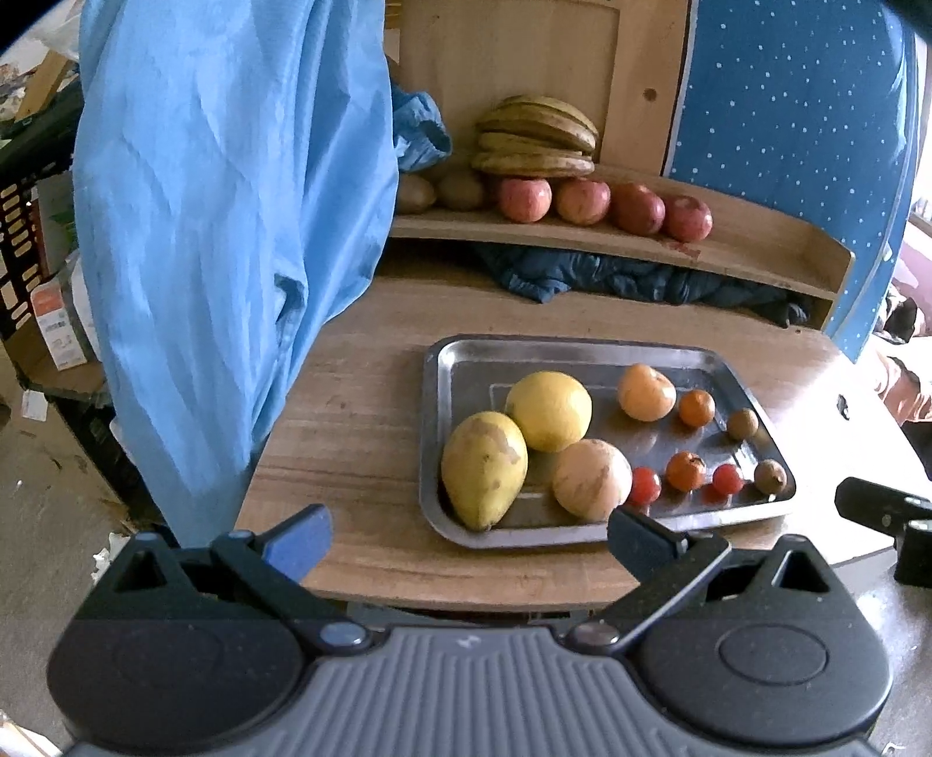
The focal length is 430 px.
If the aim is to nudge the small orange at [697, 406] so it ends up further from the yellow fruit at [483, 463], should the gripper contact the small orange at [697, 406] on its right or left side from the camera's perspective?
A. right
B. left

B. left

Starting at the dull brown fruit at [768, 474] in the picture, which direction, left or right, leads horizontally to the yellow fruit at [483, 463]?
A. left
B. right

A. left

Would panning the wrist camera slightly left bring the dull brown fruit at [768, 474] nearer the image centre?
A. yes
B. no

B. no

